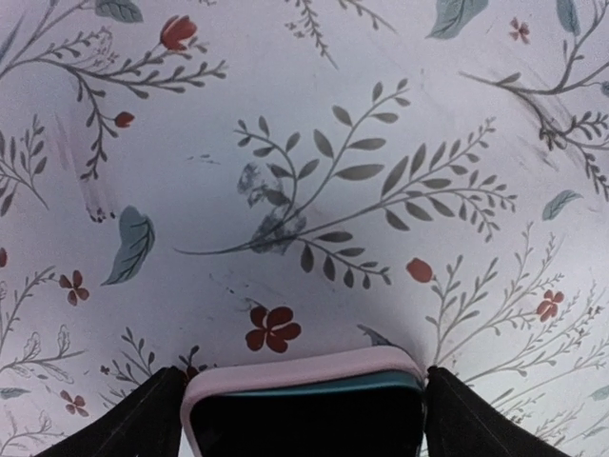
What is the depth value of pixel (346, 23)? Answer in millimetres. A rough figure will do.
82 mm
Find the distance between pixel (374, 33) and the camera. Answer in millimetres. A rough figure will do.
83 mm
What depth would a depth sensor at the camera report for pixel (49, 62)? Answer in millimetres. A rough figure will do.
79 mm
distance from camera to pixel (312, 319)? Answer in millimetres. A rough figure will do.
93 mm
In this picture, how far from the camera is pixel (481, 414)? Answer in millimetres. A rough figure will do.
61 mm
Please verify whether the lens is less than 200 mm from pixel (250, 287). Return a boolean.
true
